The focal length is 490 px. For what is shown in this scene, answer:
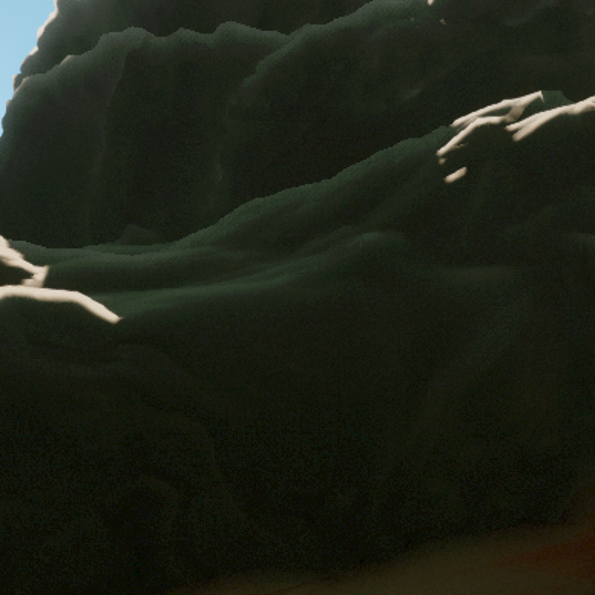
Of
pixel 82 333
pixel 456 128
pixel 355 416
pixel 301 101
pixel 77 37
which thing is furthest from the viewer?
pixel 77 37

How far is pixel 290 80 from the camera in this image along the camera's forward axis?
81.6 feet

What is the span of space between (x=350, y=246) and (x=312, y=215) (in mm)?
3585

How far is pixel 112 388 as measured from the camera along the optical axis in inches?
360

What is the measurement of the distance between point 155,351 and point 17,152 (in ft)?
78.5

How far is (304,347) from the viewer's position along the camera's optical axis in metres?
8.47

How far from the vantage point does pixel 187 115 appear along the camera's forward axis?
87.3 feet

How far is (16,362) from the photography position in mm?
8527

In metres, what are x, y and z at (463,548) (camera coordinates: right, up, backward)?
(3.18, -4.89, -9.32)

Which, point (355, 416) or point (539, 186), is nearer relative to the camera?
point (355, 416)

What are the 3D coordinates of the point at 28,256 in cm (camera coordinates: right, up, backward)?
(-751, 109, -1313)

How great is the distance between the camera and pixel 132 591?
1033 cm

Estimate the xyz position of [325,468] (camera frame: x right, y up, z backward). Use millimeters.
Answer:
(498, -3206, -8855)

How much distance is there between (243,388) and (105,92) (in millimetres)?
24409

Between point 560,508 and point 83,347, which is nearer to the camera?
point 83,347

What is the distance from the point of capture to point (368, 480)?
8.73 m

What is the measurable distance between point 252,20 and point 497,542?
151 ft

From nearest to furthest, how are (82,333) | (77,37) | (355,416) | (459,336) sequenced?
(82,333) → (355,416) → (459,336) → (77,37)

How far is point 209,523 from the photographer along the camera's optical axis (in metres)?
9.97

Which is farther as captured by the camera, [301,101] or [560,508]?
[301,101]

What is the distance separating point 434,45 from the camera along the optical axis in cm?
2026

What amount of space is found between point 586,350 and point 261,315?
7303mm

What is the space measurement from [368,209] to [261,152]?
1212 centimetres
